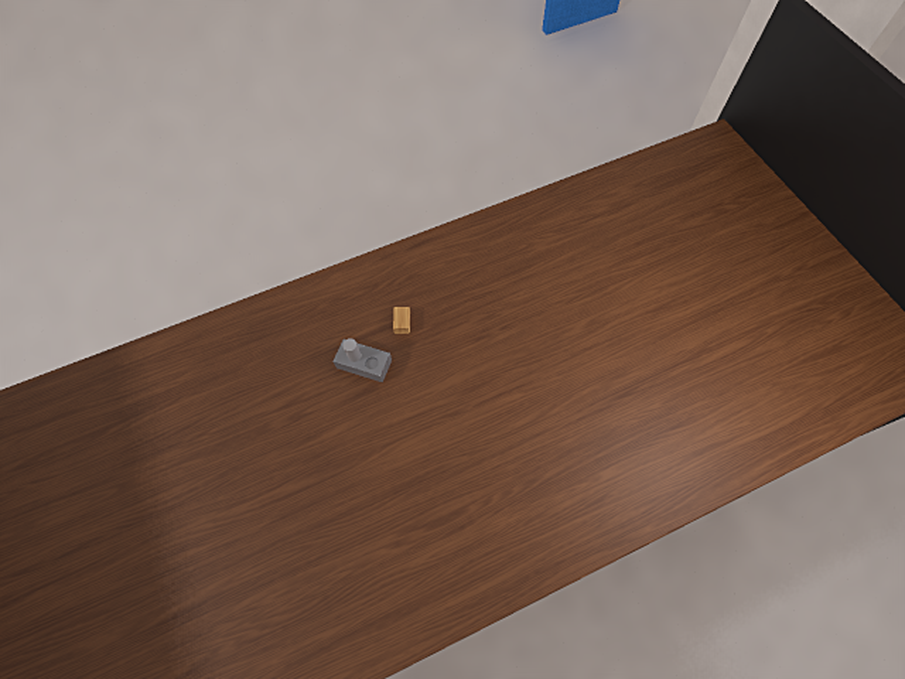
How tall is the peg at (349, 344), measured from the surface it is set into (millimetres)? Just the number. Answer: 36
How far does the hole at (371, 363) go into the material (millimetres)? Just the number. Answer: 4
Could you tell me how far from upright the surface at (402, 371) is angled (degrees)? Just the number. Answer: 90
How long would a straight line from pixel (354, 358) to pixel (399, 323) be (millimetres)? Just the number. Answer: 88
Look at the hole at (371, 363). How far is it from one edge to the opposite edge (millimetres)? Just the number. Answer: 18
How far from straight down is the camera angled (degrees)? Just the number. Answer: 26
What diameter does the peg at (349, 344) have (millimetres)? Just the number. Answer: 18
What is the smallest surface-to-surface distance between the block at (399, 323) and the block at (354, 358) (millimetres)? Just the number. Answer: 41
